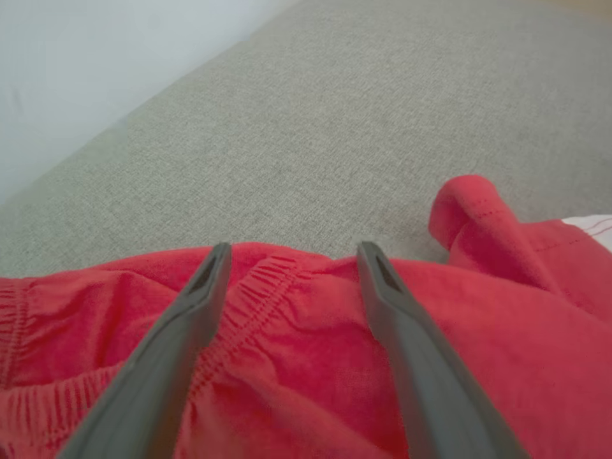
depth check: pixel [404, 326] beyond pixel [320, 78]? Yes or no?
No
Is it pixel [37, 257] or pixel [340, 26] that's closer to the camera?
Pixel [37, 257]
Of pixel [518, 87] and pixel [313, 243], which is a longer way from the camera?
Pixel [518, 87]
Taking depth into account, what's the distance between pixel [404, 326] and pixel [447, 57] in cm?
27.9 centimetres
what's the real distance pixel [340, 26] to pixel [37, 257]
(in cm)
33.1 centimetres
